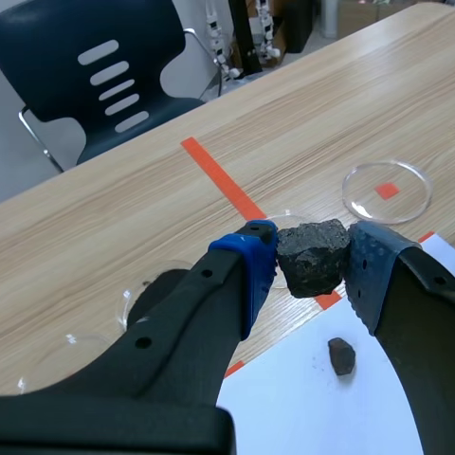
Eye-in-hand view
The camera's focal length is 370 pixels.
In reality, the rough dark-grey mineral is 2.4 cm wide.
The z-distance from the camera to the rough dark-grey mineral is 12.9 cm.
